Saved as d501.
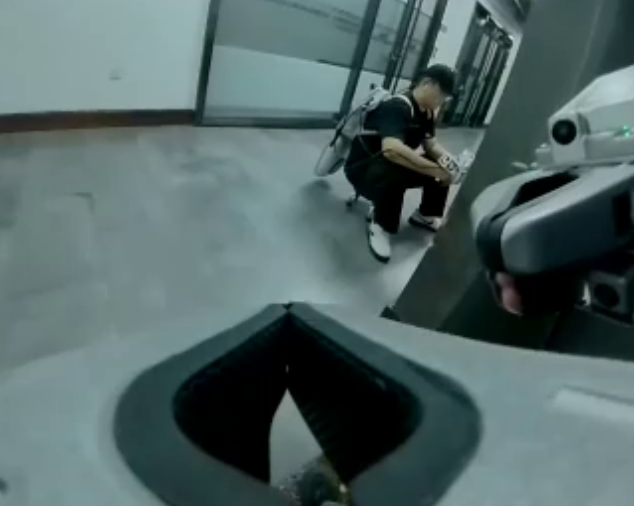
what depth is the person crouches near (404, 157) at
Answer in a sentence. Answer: The distance from the camera to the person crouches near (404, 157) is 5 ft.
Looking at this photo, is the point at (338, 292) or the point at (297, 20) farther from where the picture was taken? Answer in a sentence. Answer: Of the point at (338, 292) and the point at (297, 20), the one sitting further away is the point at (297, 20).
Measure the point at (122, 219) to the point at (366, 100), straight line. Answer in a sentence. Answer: The straight-line distance between the point at (122, 219) and the point at (366, 100) is 5 ft.
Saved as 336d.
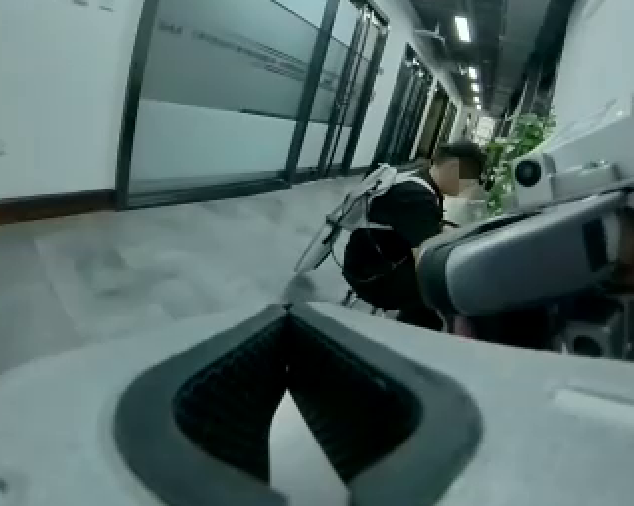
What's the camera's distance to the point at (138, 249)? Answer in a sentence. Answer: The distance from the camera to the point at (138, 249) is 5 ft.
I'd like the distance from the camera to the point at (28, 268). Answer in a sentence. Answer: The distance between the lens and the point at (28, 268) is 4 ft.
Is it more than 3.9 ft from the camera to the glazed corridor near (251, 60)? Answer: Yes
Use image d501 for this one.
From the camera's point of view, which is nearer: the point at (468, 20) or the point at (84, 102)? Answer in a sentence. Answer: Comparing how far the point at (468, 20) and the point at (84, 102) are from the camera, the nearer is the point at (84, 102).
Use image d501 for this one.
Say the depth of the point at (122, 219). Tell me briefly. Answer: The depth of the point at (122, 219) is 4 ft.
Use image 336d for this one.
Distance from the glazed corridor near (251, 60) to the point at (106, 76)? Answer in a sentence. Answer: Measured in 3D, the distance from the point at (106, 76) to the glazed corridor near (251, 60) is 4 ft.
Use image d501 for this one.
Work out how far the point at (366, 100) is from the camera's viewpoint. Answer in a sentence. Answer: The z-distance from the camera to the point at (366, 100) is 5 ft.
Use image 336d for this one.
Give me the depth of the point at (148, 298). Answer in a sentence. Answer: The estimated depth of the point at (148, 298) from the camera is 4 ft.
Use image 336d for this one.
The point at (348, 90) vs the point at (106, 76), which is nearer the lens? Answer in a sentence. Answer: Comparing the point at (348, 90) and the point at (106, 76), the smaller distance from the camera belongs to the point at (106, 76).
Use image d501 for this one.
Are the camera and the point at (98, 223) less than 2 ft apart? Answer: No
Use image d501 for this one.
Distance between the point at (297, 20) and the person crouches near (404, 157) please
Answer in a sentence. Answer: The straight-line distance between the point at (297, 20) and the person crouches near (404, 157) is 7 ft.
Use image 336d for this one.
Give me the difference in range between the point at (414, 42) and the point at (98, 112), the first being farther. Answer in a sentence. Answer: Depth-wise, the point at (414, 42) exceeds the point at (98, 112) by 10 ft.
